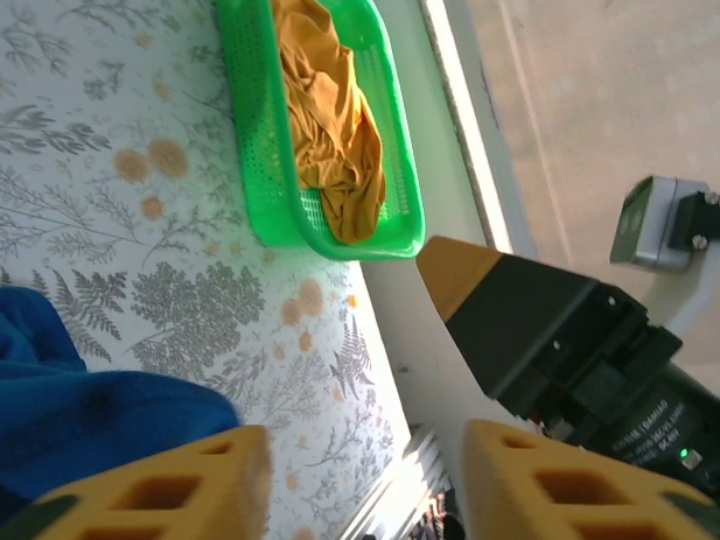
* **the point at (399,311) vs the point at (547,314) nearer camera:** The point at (547,314)
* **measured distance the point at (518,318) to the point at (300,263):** 40 cm
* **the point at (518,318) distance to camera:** 17 cm
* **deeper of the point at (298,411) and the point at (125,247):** The point at (298,411)
